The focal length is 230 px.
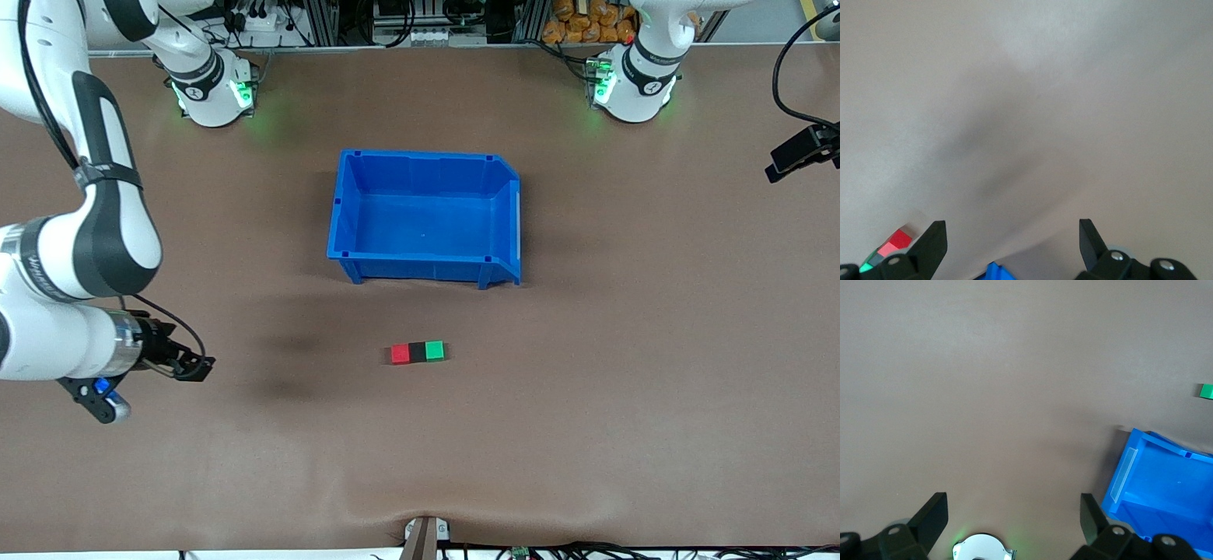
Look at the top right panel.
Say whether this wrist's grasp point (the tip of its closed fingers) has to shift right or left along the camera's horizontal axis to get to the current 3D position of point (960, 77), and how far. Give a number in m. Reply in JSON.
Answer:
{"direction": "left", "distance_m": 0.093}

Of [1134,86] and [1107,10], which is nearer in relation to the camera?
[1107,10]

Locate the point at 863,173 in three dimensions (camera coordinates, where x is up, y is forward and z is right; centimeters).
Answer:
(-5.7, 39.9, -29.3)

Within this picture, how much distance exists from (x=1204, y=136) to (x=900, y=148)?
0.530m

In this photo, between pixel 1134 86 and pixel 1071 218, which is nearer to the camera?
pixel 1134 86

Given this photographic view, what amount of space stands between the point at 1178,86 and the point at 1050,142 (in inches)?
8.90

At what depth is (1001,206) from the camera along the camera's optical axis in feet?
1.414

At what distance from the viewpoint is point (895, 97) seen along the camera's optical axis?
0.357 meters

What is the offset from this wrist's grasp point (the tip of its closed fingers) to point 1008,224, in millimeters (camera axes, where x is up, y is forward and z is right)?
(-106, 282, -28)

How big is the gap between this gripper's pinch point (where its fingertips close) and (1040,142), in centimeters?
23.5

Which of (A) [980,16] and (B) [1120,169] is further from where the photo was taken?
(B) [1120,169]

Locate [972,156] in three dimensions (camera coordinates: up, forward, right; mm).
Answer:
(-27, 395, -97)

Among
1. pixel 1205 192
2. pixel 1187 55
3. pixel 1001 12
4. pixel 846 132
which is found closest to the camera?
pixel 1001 12

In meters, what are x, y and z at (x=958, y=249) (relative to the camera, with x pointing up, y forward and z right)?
(-0.226, 0.464, -0.143)

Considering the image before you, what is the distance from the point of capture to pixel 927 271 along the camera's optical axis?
0.121m

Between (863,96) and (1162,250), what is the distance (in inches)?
25.20

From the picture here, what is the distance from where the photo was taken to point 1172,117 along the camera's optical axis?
14.97 inches

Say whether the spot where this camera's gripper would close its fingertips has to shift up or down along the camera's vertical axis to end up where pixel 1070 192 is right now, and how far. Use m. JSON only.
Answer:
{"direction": "down", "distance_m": 0.037}

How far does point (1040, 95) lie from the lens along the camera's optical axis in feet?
1.193

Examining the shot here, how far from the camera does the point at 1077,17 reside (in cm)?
32.7

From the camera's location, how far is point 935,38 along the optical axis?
13.02 inches

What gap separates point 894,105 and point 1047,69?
253 millimetres

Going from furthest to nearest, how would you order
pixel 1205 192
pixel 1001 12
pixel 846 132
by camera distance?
pixel 1205 192 > pixel 846 132 > pixel 1001 12

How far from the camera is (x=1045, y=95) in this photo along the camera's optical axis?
1.193 ft

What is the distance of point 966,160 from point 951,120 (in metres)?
0.074

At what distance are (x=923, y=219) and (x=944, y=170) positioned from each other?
0.118 metres

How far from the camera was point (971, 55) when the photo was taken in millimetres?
340
